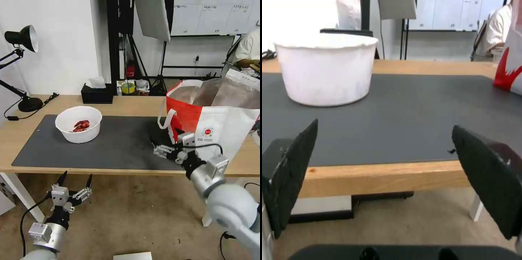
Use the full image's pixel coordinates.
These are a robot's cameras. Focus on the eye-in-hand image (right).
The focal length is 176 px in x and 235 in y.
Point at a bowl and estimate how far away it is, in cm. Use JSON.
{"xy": [326, 69], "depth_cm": 32.2}
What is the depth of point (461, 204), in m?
1.263
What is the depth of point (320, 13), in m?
0.738
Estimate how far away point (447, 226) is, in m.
1.127
